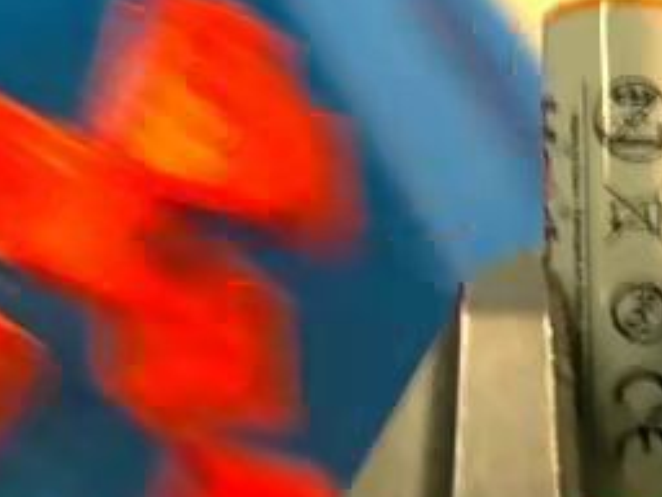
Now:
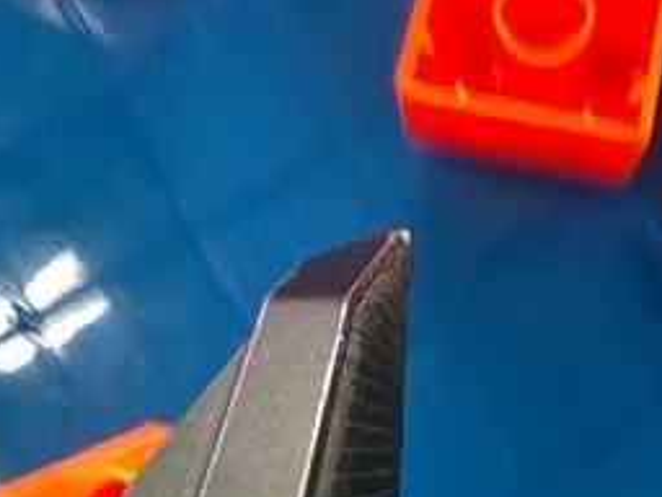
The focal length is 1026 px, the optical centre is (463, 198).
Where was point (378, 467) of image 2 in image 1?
on the gripper
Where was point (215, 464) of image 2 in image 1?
on the gripper
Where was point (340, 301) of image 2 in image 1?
on the gripper
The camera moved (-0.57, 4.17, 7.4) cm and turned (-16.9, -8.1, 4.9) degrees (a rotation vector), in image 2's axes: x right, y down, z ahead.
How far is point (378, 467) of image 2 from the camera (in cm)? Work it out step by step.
Same point in image 1: it moves with the camera, so can't triangulate
Estimated depth ~ 8.2 cm
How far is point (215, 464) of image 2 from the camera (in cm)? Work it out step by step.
Same point in image 1: it moves with the camera, so can't triangulate
Estimated depth ~ 6.9 cm
